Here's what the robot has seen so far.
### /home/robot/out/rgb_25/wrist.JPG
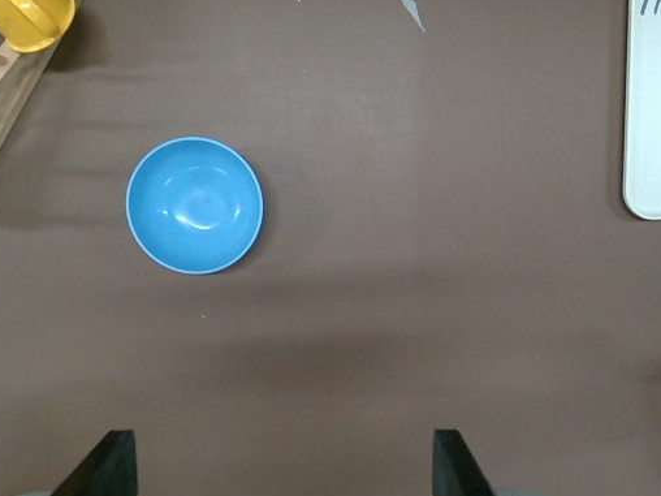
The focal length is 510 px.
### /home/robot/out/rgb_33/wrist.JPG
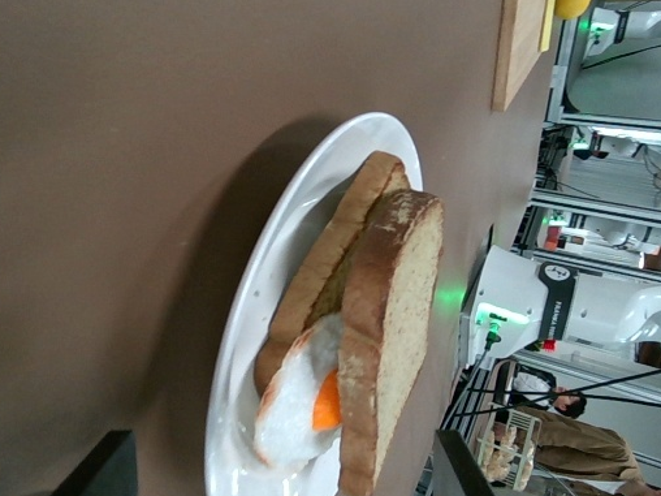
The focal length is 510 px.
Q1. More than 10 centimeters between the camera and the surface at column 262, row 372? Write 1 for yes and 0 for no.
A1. 1

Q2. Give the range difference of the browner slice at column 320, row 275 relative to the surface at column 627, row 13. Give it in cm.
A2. -194.6

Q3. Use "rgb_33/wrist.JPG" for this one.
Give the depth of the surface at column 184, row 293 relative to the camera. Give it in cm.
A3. 18.8

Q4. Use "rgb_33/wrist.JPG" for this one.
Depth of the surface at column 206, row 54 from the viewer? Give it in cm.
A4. 17.2

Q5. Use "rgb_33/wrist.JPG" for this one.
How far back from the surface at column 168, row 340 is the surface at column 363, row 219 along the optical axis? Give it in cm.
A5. 5.7

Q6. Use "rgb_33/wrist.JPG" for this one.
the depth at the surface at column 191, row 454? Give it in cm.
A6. 21.5

